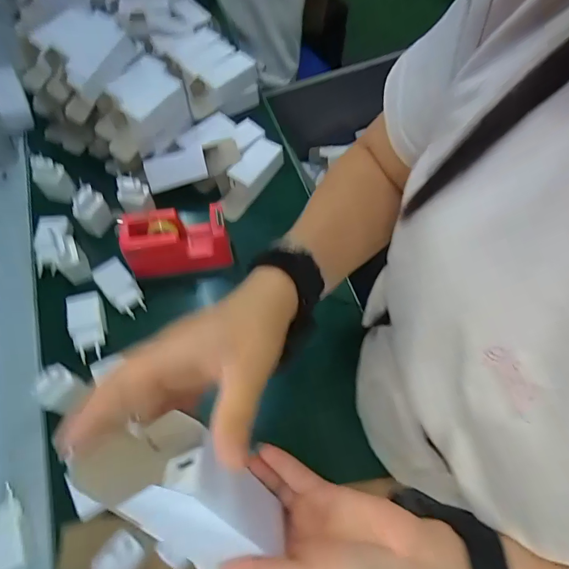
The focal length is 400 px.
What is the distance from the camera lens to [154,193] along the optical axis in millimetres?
576

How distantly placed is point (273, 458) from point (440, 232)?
17.4 centimetres

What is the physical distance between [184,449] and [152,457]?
0.063ft

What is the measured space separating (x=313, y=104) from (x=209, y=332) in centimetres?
81.9

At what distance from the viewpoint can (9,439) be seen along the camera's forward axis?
0.512m

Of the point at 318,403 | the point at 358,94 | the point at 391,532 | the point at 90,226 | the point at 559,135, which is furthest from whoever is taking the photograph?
the point at 358,94

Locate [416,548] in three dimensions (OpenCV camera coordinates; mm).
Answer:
(76, 153, 231)

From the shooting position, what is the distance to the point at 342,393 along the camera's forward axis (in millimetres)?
477

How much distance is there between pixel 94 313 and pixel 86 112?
0.287m

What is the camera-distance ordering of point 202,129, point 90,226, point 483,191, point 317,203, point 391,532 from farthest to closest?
1. point 202,129
2. point 90,226
3. point 317,203
4. point 391,532
5. point 483,191

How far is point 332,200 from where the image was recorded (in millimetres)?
330

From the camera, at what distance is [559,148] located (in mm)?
164

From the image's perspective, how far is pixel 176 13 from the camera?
2.461ft

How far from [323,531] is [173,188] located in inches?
18.70

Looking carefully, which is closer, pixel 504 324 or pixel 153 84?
pixel 504 324

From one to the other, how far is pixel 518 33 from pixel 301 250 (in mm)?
159

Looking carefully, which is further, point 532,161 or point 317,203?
point 317,203

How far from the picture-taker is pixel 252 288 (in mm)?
258

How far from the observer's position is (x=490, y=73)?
18.8cm

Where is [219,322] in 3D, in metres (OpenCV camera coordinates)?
(-0.038, 0.022, 0.233)

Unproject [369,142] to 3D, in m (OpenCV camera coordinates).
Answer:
(0.074, -0.124, 0.355)

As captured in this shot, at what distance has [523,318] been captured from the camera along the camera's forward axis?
18.2 centimetres
